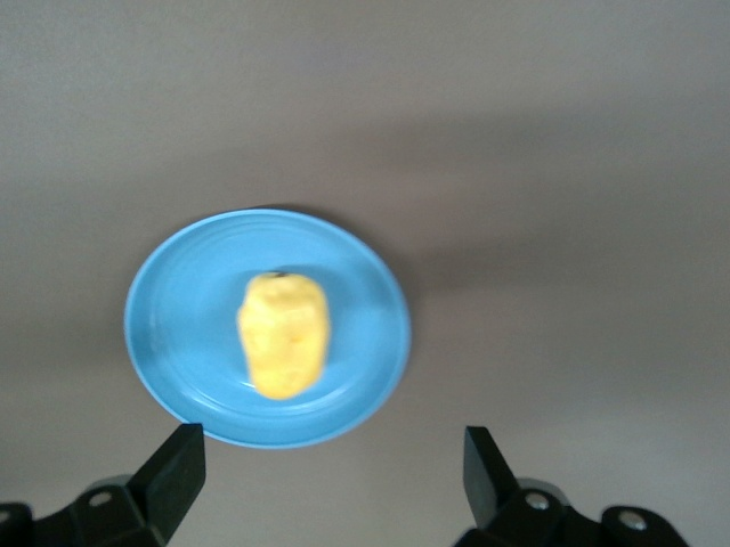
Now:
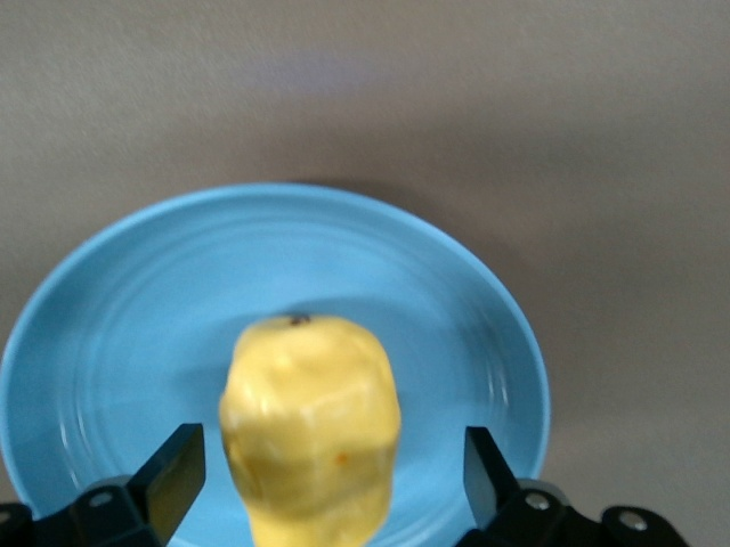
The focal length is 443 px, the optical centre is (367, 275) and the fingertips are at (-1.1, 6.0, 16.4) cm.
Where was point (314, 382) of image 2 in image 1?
[286, 303]
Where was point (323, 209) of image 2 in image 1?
[296, 220]
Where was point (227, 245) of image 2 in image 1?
[244, 234]
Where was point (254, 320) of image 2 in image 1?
[259, 273]
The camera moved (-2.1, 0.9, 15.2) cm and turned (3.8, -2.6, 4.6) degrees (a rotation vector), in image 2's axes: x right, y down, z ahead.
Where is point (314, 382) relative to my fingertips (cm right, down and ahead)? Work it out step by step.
Match in image 1: (286, 303)
Lens distortion: small
Without the rotation = (286, 303) rotated by (-3.8, 2.6, -4.6) degrees = (310, 338)
Disparity in y = 338 - 382 = -44 px
Pixels from centre = 338 - 275 = 63 px
Depth = (focal length * move down - pixels from centre * move ahead) / disparity = (443 * 0.9 - 63 * 15.2) / (-44) = (398.7 - 957.6) / (-44) = -558.9 / (-44) = 12.7 cm
Right of the camera = (x - centre x) * depth / focal length = (314 - 367) * 12.7 / 443 = -1.5 cm
Down from the camera = (y - centre y) * depth / focal length = (382 - 275) * 12.7 / 443 = 3.1 cm
Offset = (right, down, depth) - fingertips = (-1.5, 3.1, 12.7) - (-1.1, 6.0, 16.4) = (-0.4, -2.9, -3.7) cm
Would the fingertips close on that exact spot? no
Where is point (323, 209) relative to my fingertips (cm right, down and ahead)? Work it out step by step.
Match in image 1: (296, 220)
Lens distortion: small
Without the rotation = (296, 220) rotated by (-3.8, 2.6, -4.6) degrees = (314, 255)
Disparity in y = 255 - 209 = 46 px
Pixels from centre = 255 - 275 = -20 px
Depth = (focal length * move down - pixels from centre * move ahead) / disparity = (443 * 0.9 - (-20) * 15.2) / 46 = (398.7 - (-304)) / 46 = 702.7 / 46 = 15.3 cm
Right of the camera = (x - centre x) * depth / focal length = (323 - 367) * 15.3 / 443 = -1.5 cm
Down from the camera = (y - centre y) * depth / focal length = (209 - 275) * 15.3 / 443 = -2.3 cm
Offset = (right, down, depth) - fingertips = (-1.5, -2.3, 15.3) - (-1.1, 6.0, 16.4) = (-0.4, -8.3, -1.1) cm
Would the fingertips close on that exact spot? no
